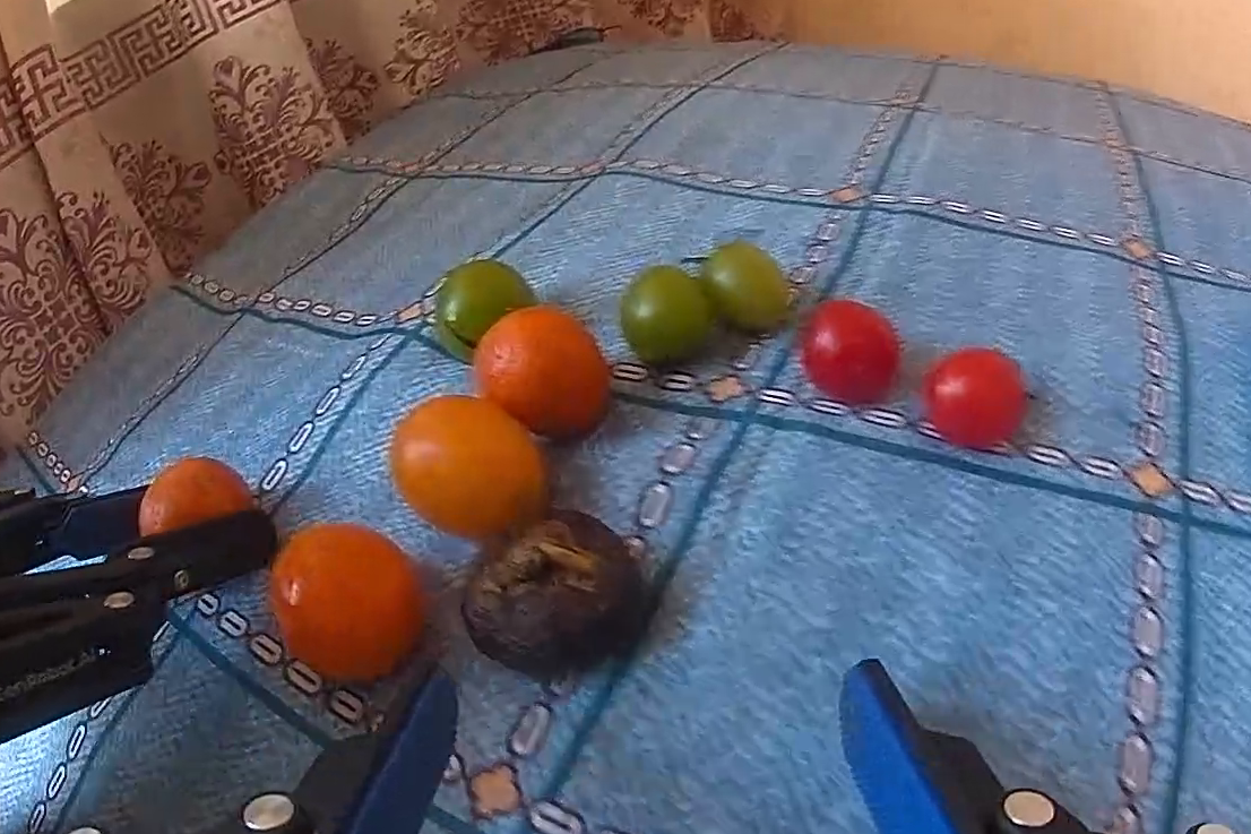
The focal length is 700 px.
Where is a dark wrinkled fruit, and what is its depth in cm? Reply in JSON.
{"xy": [559, 600], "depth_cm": 14.3}
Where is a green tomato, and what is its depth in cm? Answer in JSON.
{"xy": [665, 314], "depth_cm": 20.0}
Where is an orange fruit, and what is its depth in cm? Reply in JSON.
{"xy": [465, 462], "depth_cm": 16.7}
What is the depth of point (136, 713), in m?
0.157
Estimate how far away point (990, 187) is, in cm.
25.8
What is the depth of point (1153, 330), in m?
0.186
